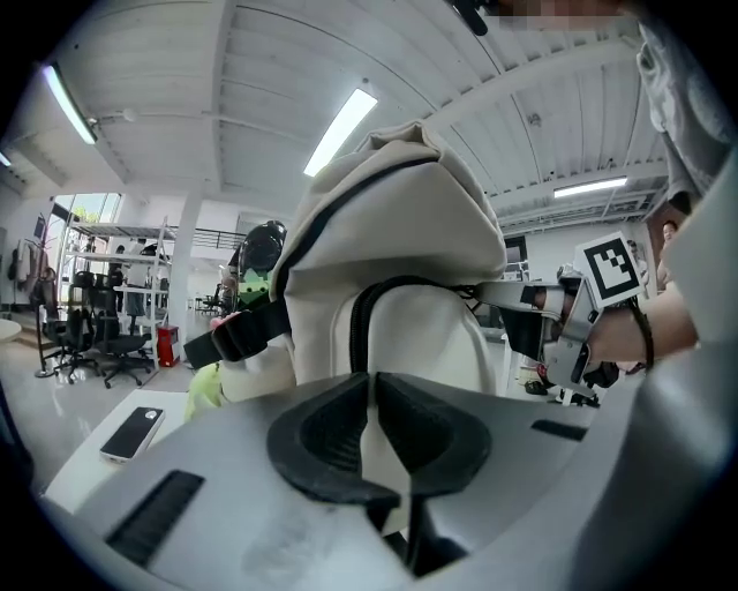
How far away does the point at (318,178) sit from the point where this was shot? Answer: 11.6 centimeters
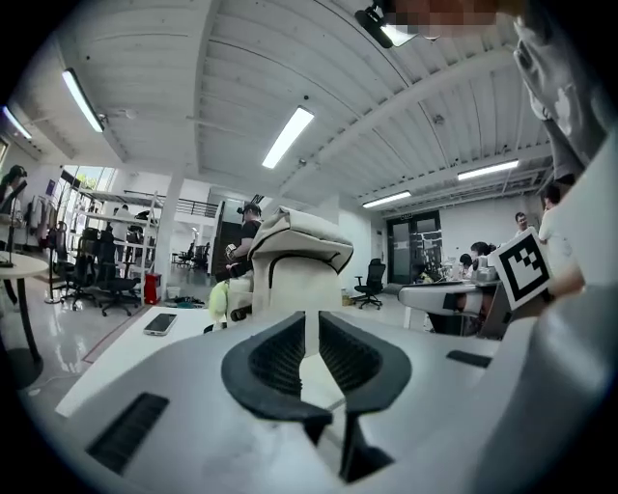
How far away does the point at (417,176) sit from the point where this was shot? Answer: 257.4 centimeters
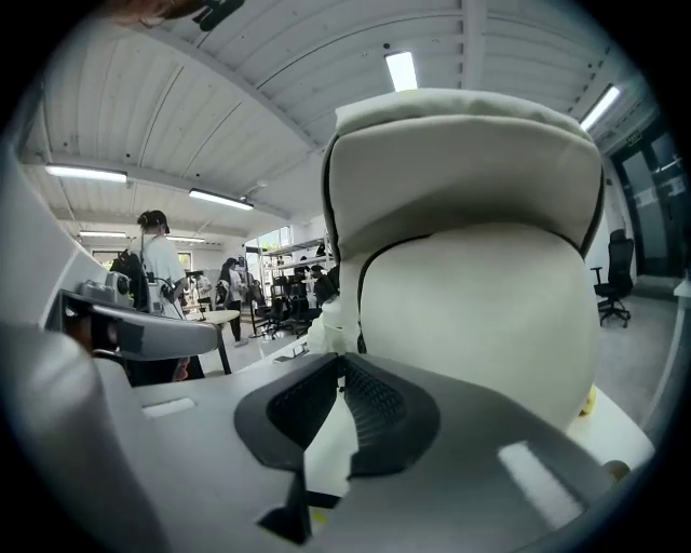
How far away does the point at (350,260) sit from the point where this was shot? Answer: 18.0 centimeters
